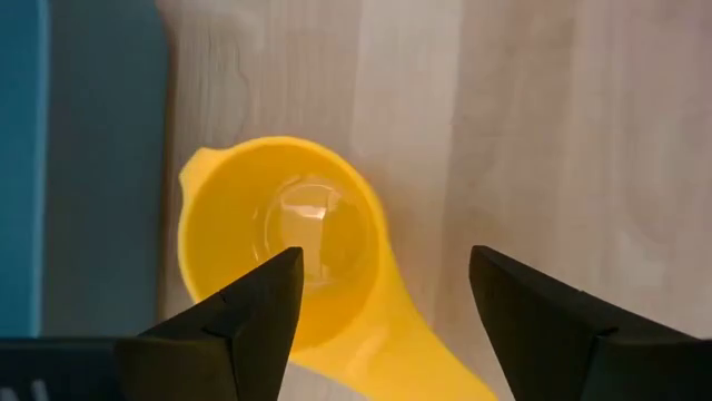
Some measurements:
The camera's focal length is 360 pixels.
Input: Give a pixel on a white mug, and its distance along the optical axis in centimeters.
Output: Not visible
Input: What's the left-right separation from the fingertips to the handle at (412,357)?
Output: Right: 0.8 cm
